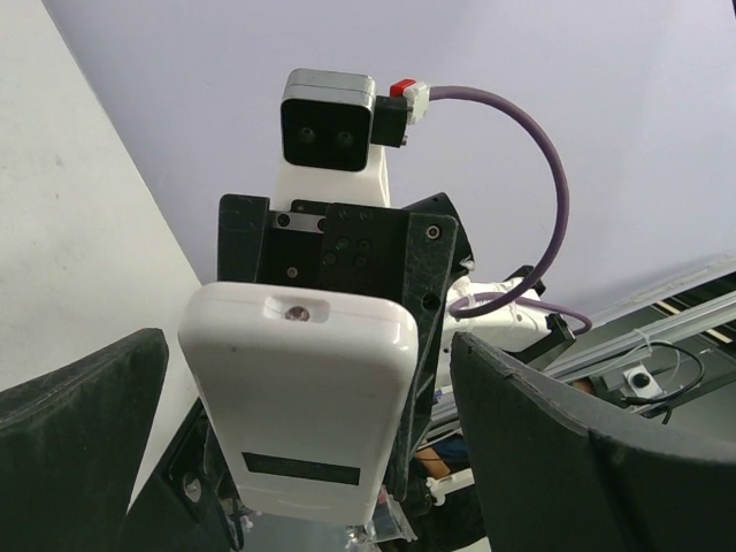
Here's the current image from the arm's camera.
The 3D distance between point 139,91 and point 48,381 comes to 775 mm.
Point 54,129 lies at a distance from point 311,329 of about 587 mm.
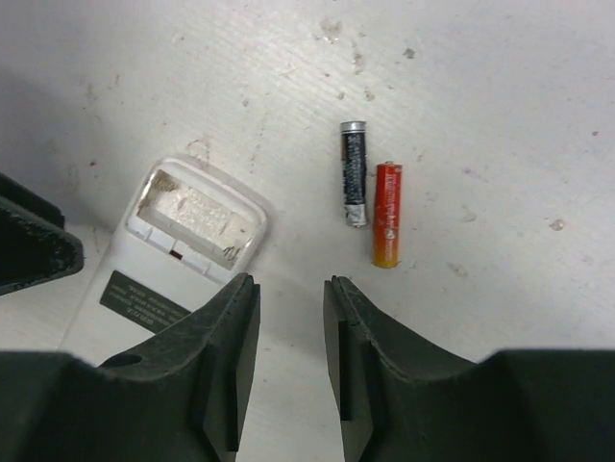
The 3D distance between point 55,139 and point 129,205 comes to 50 mm.
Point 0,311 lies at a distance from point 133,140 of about 108 mm.
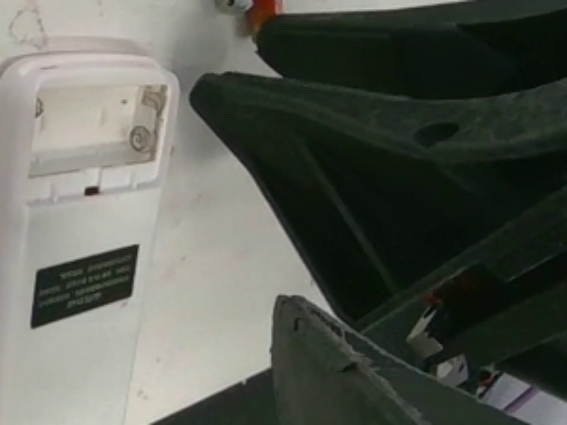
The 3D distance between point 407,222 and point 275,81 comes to 48 mm.
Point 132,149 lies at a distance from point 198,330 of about 99 mm.
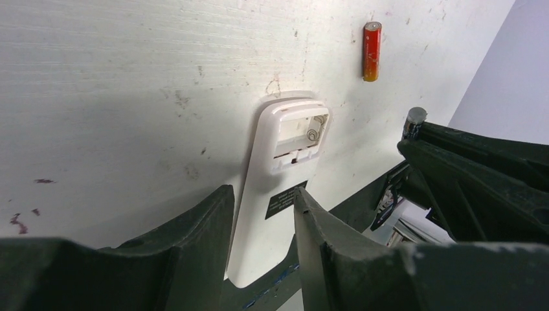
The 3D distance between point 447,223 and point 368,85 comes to 118 mm.
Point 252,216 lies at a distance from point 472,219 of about 133 mm.
